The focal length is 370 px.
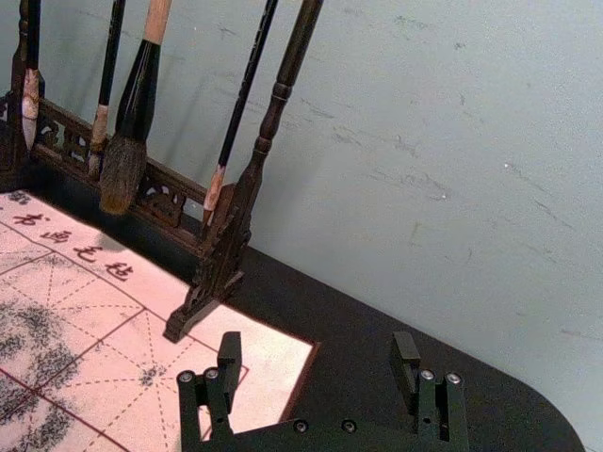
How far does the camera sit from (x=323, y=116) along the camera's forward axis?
15.11 inches

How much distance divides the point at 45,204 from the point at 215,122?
197 mm

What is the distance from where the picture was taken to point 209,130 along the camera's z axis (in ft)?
1.40

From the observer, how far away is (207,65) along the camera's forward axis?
15.85 inches

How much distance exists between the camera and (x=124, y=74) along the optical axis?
440 millimetres

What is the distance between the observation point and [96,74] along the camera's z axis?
0.45 m

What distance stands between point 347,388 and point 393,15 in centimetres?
33.6

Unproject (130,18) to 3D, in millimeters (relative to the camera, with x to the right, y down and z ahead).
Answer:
(-190, -234, 413)

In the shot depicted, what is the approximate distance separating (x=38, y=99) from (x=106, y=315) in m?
0.21

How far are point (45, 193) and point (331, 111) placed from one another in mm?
320

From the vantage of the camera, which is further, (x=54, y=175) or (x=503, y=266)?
(x=54, y=175)

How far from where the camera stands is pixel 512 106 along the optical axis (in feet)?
1.09

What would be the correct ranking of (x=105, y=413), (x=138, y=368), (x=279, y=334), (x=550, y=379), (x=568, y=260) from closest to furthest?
(x=105, y=413), (x=138, y=368), (x=279, y=334), (x=568, y=260), (x=550, y=379)

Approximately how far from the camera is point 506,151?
13.63 inches

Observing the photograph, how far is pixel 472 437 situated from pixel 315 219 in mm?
254

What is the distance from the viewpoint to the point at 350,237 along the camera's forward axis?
1.371 feet

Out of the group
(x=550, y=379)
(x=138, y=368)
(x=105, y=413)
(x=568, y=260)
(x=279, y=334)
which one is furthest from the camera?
(x=550, y=379)

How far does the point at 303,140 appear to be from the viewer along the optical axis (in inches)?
15.66

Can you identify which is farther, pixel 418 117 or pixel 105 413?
pixel 418 117

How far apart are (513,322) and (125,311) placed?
38.6 cm

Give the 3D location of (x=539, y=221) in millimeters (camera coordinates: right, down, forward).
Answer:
(234, -4, 358)

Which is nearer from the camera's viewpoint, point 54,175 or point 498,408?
point 498,408

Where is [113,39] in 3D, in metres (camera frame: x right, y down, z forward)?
(-0.143, -0.144, 0.283)
